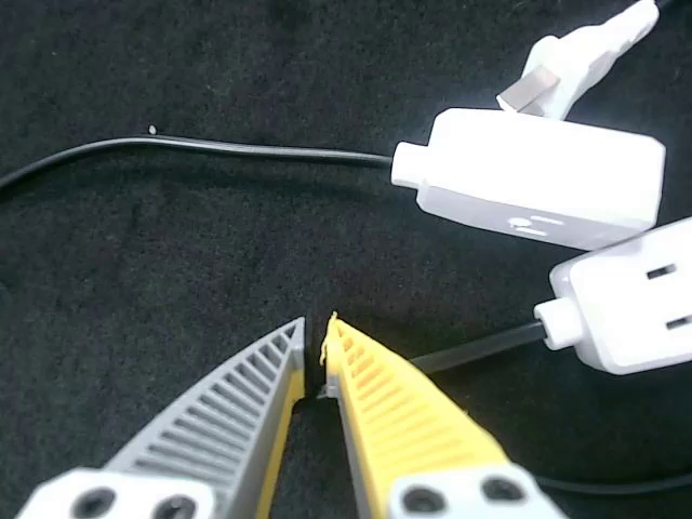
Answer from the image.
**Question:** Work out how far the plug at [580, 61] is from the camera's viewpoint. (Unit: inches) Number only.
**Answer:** 4.6

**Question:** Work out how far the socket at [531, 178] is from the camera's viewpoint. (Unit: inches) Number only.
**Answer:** 4.2

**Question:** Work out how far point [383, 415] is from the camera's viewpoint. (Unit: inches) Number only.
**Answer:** 3.6

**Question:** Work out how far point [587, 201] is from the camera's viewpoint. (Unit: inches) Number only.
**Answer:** 4.2

